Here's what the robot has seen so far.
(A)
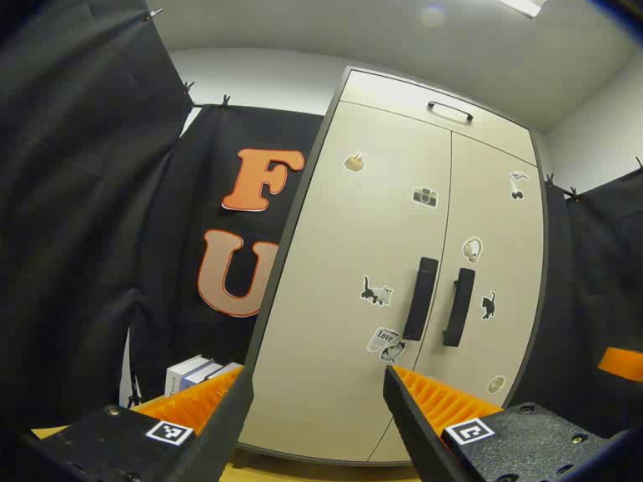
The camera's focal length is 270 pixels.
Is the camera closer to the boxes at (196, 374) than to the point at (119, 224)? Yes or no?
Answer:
yes
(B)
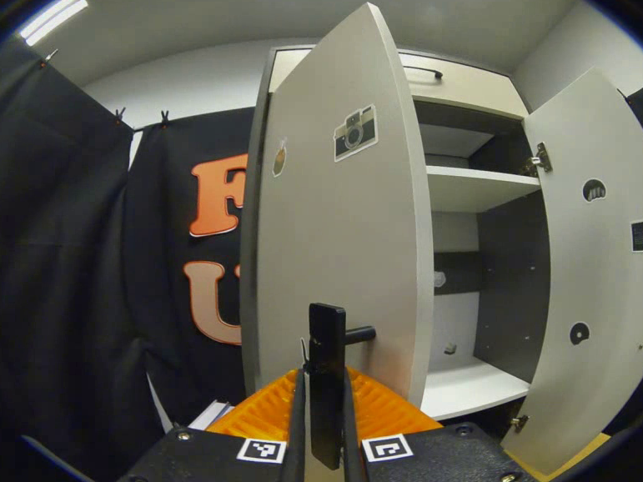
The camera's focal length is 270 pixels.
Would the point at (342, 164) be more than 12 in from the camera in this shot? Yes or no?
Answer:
no
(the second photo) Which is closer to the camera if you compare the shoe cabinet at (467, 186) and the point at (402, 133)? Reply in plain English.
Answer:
That's the point at (402, 133).
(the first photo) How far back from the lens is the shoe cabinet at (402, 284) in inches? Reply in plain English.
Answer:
I'd say 16.4 in.
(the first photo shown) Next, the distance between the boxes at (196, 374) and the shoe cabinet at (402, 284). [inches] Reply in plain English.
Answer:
My estimate is 16.9 in.
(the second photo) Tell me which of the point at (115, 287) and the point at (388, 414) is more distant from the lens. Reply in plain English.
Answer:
The point at (115, 287) is further.
